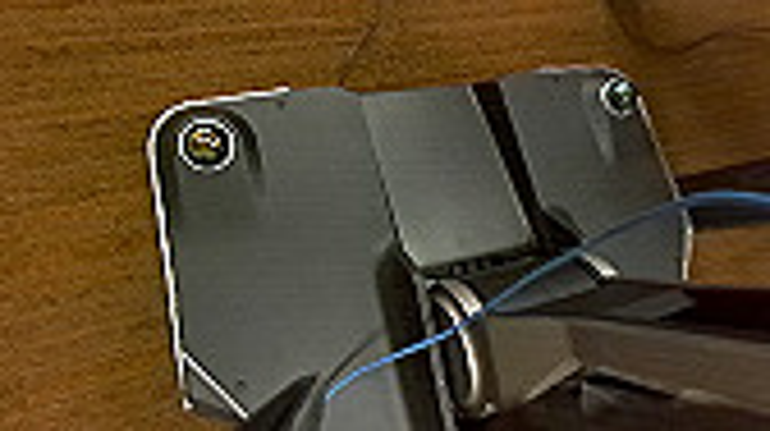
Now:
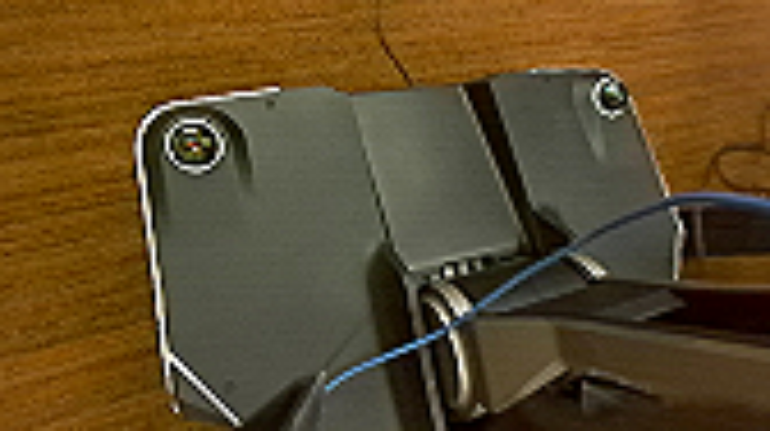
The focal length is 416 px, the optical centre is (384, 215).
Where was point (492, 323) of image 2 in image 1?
[503, 322]
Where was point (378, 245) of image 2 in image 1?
[387, 244]
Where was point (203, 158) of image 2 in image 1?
[215, 158]
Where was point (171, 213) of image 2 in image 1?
[185, 212]
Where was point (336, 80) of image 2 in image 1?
[345, 80]
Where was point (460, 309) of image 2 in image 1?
[470, 309]
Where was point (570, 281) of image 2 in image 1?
[580, 281]
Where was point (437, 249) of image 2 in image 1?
[446, 249]
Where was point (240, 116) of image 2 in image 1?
[251, 116]
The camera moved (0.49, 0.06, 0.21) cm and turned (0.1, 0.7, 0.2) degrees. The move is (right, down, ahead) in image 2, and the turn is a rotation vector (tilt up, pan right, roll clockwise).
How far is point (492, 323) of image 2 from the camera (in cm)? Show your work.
In image 1: (503, 322)
Lens distortion: small
With the camera's turn undone = (503, 322) rotated by (-0.1, -0.7, -0.2) degrees = (498, 322)
Disparity in x = 498 - 492 = 6 px, too small to triangulate
Estimated depth ≈ 32.5 cm
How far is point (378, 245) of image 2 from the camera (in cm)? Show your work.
In image 1: (387, 244)
Lens distortion: small
With the camera's turn undone = (387, 244) rotated by (-0.1, -0.7, -0.2) degrees = (382, 245)
Disparity in x = 382 - 378 = 4 px, too small to triangulate
Estimated depth ≈ 43.7 cm
